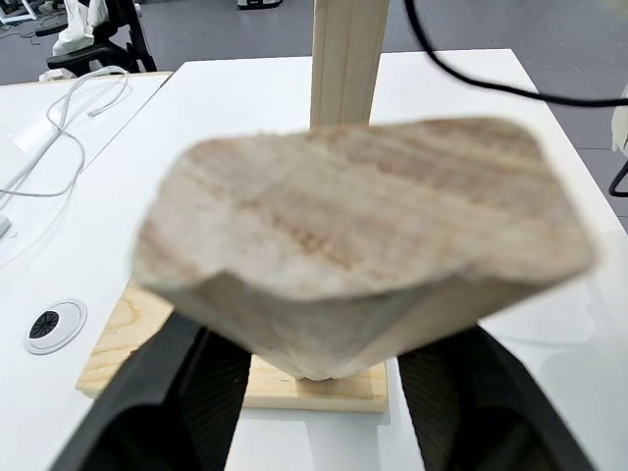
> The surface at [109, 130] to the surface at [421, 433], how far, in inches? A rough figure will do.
Around 25 inches
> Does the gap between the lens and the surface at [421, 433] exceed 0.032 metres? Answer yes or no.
Yes
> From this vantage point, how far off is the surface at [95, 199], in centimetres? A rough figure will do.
Around 41 centimetres
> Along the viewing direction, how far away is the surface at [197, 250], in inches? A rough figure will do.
Around 2 inches
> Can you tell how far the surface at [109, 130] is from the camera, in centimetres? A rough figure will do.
Around 52 centimetres
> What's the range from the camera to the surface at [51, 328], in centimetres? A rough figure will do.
Around 29 centimetres
